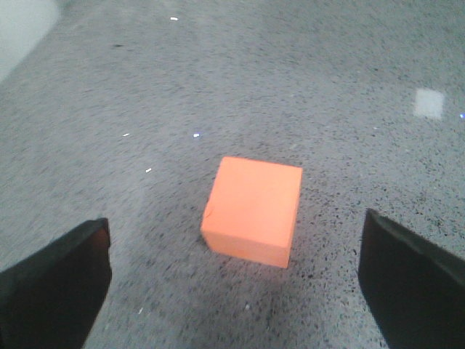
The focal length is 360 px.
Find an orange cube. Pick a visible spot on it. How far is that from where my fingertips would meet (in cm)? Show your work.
Where the fingertips would meet: at (231, 261), depth ~ 11.6 cm
Orange cube: at (251, 210), depth ~ 24.6 cm
Ahead = object depth - fingertip depth = 24.6 - 11.6 = 13.0 cm
Right of the fingertips ~ 1.3 cm
Down from the fingertips ~ 0.2 cm
Total distance = sqrt(ahead**2 + right**2 + down**2) = sqrt(13.0**2 + 1.3**2 + 0.2**2) = 13.1 cm
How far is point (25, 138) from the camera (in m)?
0.36
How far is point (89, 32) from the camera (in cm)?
42.8
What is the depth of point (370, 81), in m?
0.36
